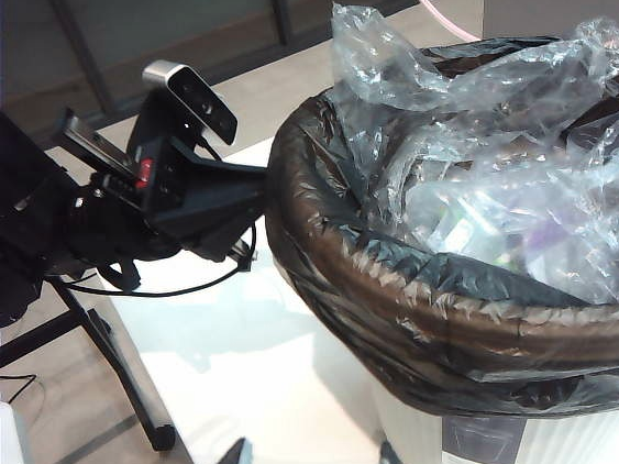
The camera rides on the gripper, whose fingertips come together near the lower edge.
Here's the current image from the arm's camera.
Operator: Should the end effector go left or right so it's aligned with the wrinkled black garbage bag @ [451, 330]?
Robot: right
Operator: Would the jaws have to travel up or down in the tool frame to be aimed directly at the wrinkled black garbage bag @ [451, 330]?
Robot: down
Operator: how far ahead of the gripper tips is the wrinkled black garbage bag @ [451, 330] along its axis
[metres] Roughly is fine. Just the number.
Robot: 0.09
